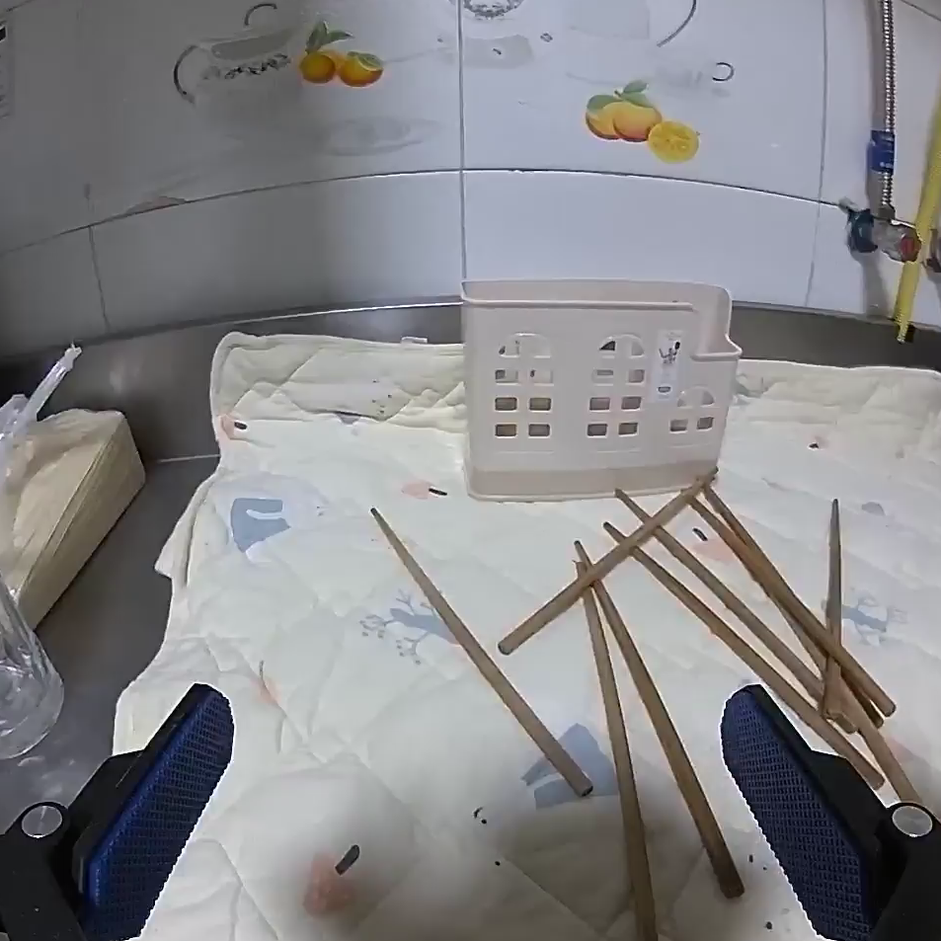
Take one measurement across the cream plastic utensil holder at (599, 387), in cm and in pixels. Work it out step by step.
True size ≈ 15.4 cm
Opposite edges: (601, 280), (601, 496)
Size in pixels = 496 − 280 = 216 px
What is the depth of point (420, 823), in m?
0.225
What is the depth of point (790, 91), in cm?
38.6
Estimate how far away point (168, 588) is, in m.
0.362
